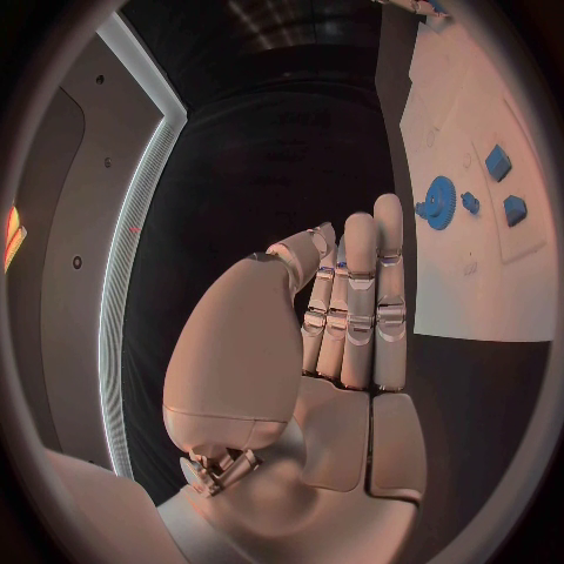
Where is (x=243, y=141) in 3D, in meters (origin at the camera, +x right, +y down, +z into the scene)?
(-0.210, -0.587, 0.690)

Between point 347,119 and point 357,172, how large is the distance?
0.998 feet

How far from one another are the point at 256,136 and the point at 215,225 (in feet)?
1.355

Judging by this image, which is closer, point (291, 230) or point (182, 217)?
point (291, 230)

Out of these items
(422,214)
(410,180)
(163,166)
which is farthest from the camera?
(163,166)

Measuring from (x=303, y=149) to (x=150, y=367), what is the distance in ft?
4.073

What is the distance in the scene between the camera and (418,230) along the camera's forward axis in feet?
0.696

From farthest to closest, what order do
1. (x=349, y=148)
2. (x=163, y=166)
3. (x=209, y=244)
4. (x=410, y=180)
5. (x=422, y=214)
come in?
(x=163, y=166)
(x=209, y=244)
(x=349, y=148)
(x=410, y=180)
(x=422, y=214)

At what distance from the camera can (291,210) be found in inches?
21.19

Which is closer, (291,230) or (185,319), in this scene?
(291,230)

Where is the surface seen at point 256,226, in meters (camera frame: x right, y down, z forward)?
(-0.104, -0.171, 0.581)

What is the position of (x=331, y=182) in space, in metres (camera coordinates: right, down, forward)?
(0.167, -0.283, 0.506)

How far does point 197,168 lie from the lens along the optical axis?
2.599ft

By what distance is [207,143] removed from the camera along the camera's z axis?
811 mm

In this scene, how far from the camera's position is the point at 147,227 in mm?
926

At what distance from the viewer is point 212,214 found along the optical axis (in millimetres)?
678

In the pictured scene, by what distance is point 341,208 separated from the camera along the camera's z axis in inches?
19.49

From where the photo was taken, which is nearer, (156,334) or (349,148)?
(349,148)

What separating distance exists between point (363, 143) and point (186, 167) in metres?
1.059

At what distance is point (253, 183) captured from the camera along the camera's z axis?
619 mm

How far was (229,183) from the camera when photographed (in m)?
0.668

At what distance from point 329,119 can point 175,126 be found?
143.4 cm

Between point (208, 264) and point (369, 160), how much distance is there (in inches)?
30.00
